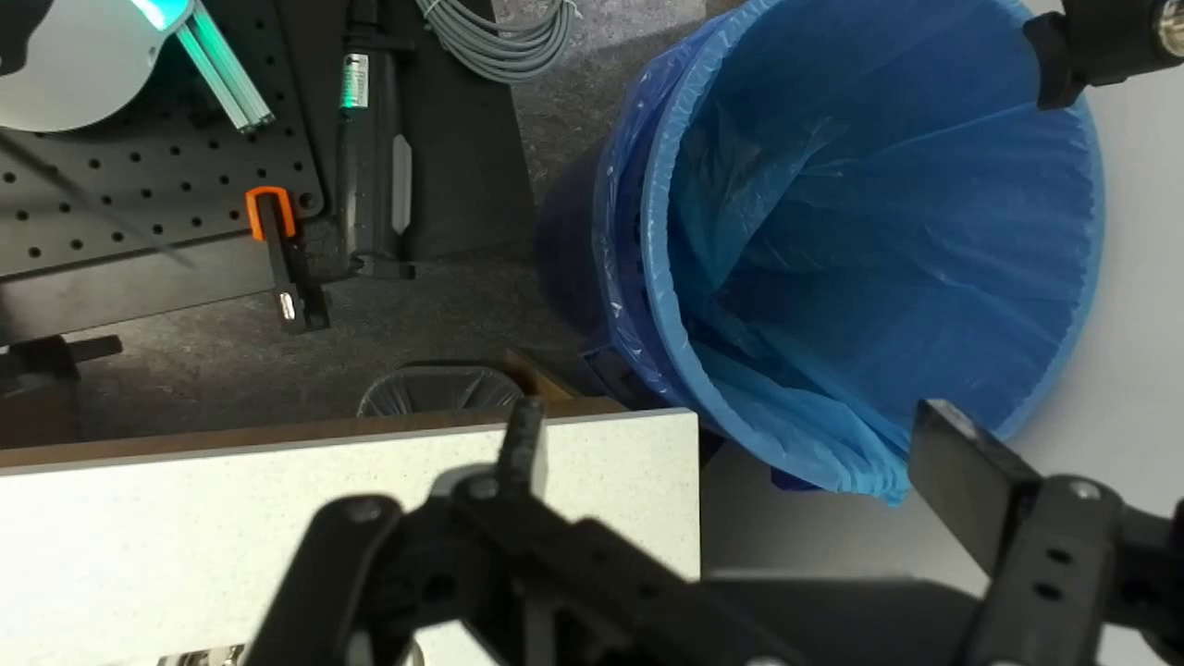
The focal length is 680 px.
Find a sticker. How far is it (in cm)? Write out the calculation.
Pixel: (355, 81)
Edges: (354, 109), (359, 53)
Size in the image = √((359 - 354)² + (109 - 53)²) = 56 px
Physical size ≈ 4.0 cm
Distance = focal length × physical size / size in the image = 680 × 4.0 / 56 = 48.6 cm
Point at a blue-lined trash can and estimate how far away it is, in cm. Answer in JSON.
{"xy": [652, 218], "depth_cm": 64.6}
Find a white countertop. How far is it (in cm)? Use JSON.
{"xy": [639, 477], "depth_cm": 61.2}
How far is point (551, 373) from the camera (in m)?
1.286
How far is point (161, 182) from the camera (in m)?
0.481
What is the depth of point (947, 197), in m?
0.928
